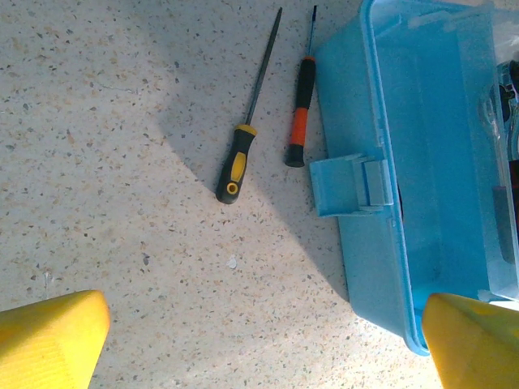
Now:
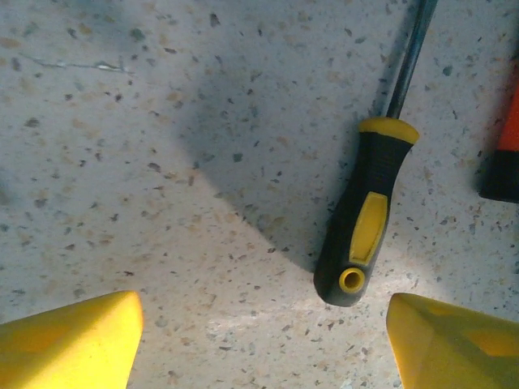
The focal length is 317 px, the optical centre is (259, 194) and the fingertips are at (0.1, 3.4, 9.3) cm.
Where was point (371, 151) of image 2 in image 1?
[238, 137]
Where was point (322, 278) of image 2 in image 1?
[219, 190]
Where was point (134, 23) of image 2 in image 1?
[144, 76]
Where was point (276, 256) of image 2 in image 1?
[198, 183]
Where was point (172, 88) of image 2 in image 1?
[157, 103]
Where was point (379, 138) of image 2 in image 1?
[242, 131]
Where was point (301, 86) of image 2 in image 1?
[210, 110]
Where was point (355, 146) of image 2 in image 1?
[232, 137]
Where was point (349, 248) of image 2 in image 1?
[230, 173]
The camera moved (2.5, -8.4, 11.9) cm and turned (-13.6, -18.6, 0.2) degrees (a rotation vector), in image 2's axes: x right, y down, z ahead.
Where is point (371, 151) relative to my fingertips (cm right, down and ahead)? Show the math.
Match in image 1: (238, 137)
Lens distortion: small
Corrected for the turn = (238, 137) rotated by (13.6, 18.6, -0.2) degrees = (345, 50)
Disparity in y = 50 - 151 = -101 px
Pixels from centre = 50 - 194 = -144 px
Depth = (focal length * move down - pixels from centre * move ahead) / disparity = (317 * (-8.4) - (-144) * 11.9) / (-101) = (-2662.8 - (-1713.6)) / (-101) = -949.2 / (-101) = 9.4 cm
Right of the camera = (x - centre x) * depth / focal length = (371 - 259) * 9.4 / 317 = 3.3 cm
Down from the camera = (y - centre y) * depth / focal length = (151 - 194) * 9.4 / 317 = -1.3 cm
Offset = (right, down, depth) - fingertips = (3.3, -1.3, 9.4) - (0.1, 3.4, 9.3) = (3.2, -4.7, 0.1) cm
Between the fingers? no
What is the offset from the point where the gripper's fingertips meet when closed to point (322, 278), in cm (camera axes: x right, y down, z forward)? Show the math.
Match in image 1: (219, 190)
Lens distortion: small
Corrected for the turn = (219, 190) rotated by (13.6, 18.6, -0.2) degrees = (324, 112)
Disparity in y = 112 - 278 = -166 px
Pixels from centre = 112 - 194 = -82 px
Depth = (focal length * move down - pixels from centre * move ahead) / disparity = (317 * (-8.4) - (-82) * 11.9) / (-166) = (-2662.8 - (-975.8)) / (-166) = -1687 / (-166) = 10.2 cm
Right of the camera = (x - centre x) * depth / focal length = (322 - 259) * 10.2 / 317 = 2.0 cm
Down from the camera = (y - centre y) * depth / focal length = (278 - 194) * 10.2 / 317 = 2.7 cm
Offset = (right, down, depth) - fingertips = (2.0, 2.7, 10.2) - (0.1, 3.4, 9.3) = (1.9, -0.7, 0.9) cm
Between the fingers? maybe
